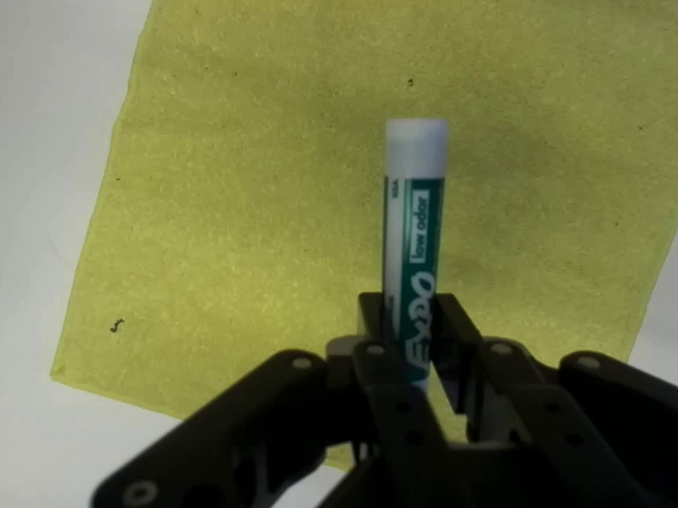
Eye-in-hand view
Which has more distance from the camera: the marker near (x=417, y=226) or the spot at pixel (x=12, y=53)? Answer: the spot at pixel (x=12, y=53)
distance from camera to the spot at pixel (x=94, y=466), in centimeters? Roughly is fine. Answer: 32 cm
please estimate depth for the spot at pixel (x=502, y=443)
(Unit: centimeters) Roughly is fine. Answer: 11 cm
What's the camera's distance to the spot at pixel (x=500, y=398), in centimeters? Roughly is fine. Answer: 11 cm
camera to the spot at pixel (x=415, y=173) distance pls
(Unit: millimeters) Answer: 152 mm
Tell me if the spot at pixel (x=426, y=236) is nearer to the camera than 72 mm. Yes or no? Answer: no
